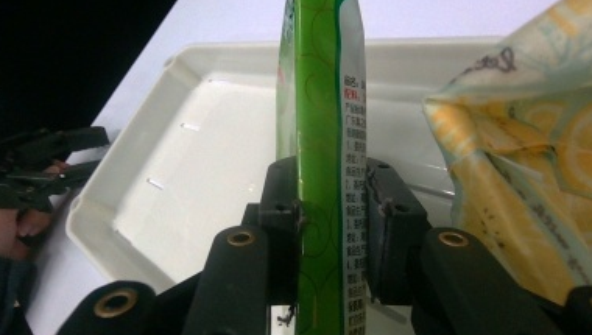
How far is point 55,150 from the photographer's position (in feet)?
1.230

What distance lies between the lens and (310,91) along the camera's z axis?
0.278 ft

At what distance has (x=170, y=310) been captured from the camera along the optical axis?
0.064 m

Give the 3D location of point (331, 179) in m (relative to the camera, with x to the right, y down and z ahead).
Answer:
(0.009, 0.003, 0.084)

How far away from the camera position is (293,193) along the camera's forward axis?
0.087 metres

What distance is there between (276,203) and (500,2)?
22.4 cm

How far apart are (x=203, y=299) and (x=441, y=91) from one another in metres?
0.068

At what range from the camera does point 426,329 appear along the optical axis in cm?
7.0

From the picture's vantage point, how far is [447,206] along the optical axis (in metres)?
0.177

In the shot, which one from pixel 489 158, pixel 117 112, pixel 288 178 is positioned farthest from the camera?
pixel 117 112

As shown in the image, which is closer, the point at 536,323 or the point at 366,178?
the point at 536,323

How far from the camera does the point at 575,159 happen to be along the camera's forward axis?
0.114 meters

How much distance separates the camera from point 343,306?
0.273 ft

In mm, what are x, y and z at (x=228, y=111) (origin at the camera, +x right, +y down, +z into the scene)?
(-63, -52, 315)

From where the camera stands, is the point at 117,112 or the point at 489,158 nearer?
the point at 489,158

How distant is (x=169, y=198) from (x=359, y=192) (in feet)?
0.817

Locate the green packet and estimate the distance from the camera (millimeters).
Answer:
[320, 141], 85 millimeters

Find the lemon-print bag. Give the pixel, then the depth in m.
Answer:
(539,141), 0.087 m

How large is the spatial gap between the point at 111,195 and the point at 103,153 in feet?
0.355
